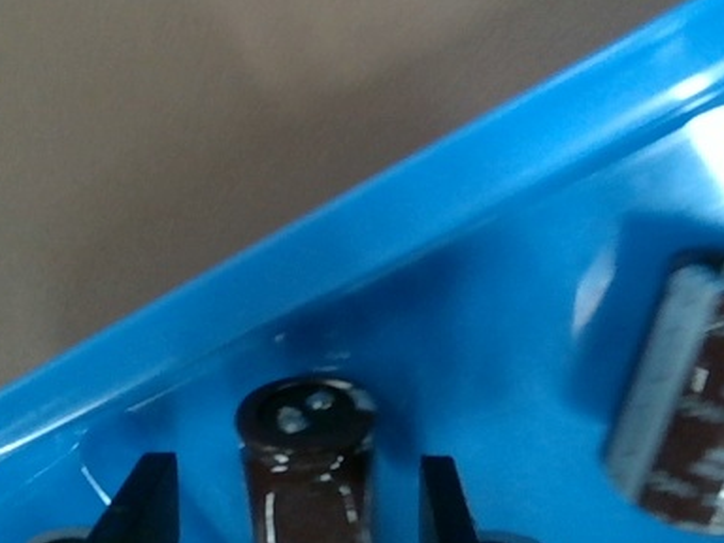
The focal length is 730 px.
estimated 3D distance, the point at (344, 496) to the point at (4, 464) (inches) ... 2.9
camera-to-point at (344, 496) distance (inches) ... 5.6
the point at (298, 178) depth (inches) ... 6.0
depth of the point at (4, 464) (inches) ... 6.1
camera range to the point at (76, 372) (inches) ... 5.5
